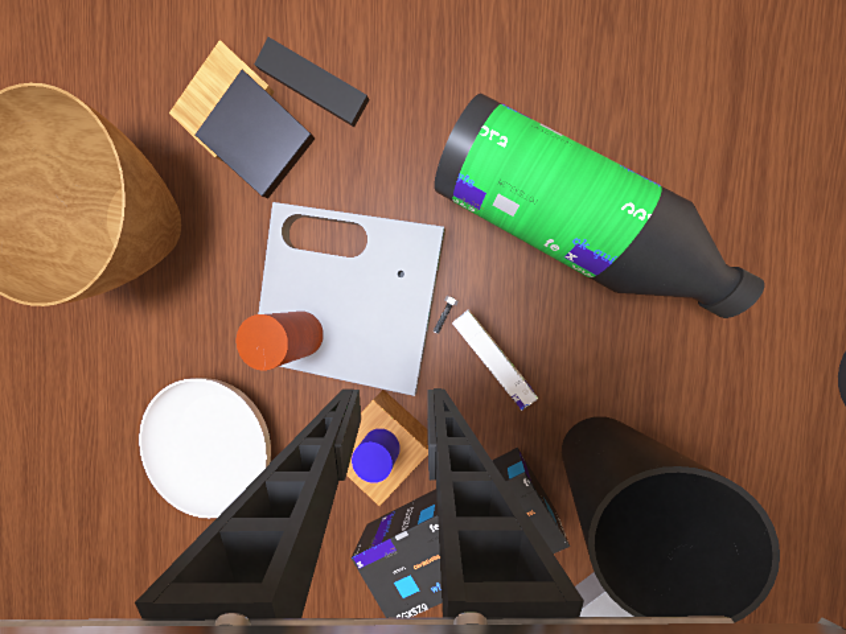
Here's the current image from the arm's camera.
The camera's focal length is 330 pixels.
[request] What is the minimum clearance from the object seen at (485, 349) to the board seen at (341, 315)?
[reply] ~2.1 centimeters
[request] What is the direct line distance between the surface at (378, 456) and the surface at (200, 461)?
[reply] ~20.2 centimeters
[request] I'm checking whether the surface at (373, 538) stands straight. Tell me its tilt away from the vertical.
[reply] ~0 deg
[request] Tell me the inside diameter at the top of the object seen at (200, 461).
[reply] ~12.1 centimeters
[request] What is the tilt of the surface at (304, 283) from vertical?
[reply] ~90 deg
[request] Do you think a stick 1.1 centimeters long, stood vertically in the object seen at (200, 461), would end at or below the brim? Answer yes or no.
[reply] Yes
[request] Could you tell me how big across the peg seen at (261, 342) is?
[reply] ~3.9 centimeters
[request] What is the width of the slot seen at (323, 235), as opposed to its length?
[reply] ~2.9 centimeters
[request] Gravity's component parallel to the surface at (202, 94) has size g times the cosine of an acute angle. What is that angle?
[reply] ~90 deg
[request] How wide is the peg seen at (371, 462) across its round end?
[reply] ~2.9 centimeters
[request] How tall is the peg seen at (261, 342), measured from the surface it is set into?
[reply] ~5.3 centimeters
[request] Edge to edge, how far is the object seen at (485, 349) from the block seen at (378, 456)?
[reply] ~7.4 centimeters
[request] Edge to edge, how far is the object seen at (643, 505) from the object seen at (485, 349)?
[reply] ~4.1 centimeters
